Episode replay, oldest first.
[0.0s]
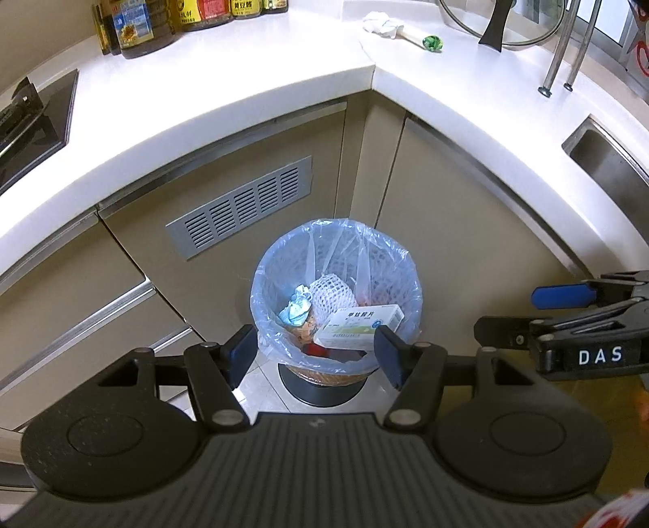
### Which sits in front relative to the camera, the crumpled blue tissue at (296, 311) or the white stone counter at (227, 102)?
white stone counter

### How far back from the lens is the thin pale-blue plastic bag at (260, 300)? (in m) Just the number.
0.408

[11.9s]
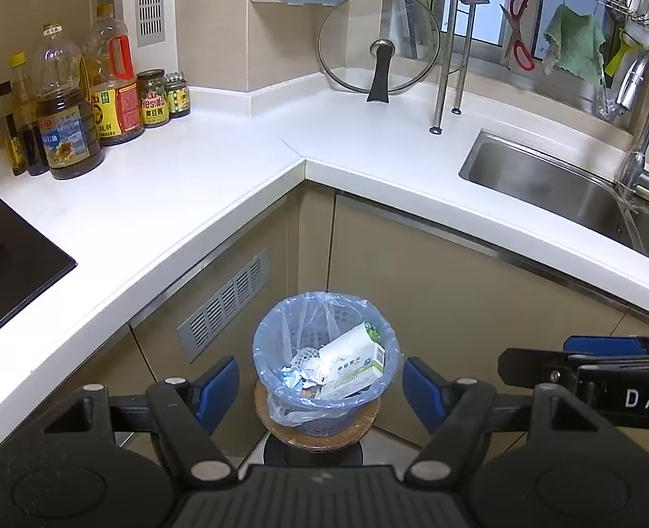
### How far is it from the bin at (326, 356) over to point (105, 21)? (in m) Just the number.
0.785

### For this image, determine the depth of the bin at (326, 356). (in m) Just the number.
0.685

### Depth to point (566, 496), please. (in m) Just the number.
0.045

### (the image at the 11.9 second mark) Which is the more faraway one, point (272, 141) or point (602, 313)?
point (272, 141)

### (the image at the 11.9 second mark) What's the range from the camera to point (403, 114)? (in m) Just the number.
0.868

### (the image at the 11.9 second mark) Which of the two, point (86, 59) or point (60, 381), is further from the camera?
point (86, 59)

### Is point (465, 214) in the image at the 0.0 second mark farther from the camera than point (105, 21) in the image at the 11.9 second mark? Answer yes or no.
No

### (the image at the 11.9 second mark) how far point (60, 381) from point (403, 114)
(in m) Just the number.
0.880

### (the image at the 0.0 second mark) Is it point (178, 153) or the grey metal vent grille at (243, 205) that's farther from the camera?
grey metal vent grille at (243, 205)

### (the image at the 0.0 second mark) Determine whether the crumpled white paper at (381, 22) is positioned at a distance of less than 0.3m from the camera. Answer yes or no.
No

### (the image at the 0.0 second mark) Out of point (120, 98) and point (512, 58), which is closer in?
point (120, 98)

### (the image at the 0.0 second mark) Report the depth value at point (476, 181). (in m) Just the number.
0.320

